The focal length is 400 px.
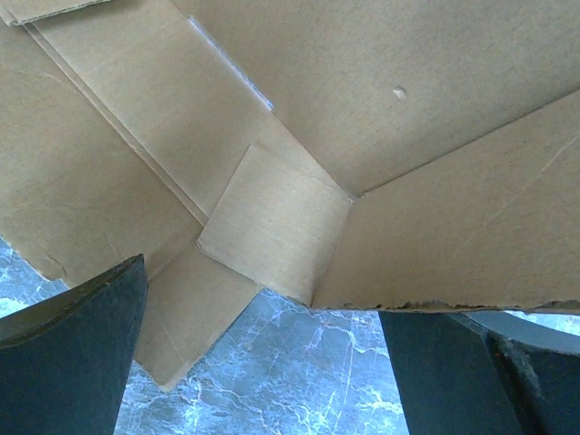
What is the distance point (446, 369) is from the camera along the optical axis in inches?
3.66

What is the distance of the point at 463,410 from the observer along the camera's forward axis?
0.279 ft

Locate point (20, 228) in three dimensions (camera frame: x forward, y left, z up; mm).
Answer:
(150, 107, -4)

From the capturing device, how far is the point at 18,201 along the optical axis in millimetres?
151

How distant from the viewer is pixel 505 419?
0.236ft

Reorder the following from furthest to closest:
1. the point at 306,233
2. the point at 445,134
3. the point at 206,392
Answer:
the point at 306,233
the point at 206,392
the point at 445,134

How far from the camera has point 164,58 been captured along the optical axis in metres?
0.18

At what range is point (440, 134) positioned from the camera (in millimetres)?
142

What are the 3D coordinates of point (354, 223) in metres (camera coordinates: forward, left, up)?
(0.178, -0.028, -0.003)

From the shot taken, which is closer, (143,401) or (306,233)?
(143,401)

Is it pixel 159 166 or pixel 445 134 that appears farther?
pixel 159 166

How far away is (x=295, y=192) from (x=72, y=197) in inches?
3.79

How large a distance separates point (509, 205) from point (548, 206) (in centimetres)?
1.0

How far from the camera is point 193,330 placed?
165 mm

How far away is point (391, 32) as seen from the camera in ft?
0.43

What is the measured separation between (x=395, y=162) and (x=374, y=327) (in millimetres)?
80

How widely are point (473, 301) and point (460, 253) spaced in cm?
1.8

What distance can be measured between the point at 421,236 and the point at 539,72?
0.06 meters

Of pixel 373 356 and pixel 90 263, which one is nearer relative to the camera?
pixel 90 263

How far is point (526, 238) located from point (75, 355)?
10.7cm

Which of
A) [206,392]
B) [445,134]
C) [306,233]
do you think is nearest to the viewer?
[445,134]

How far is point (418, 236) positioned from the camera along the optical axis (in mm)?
127

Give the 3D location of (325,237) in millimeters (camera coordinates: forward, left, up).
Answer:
(186, -16, -9)
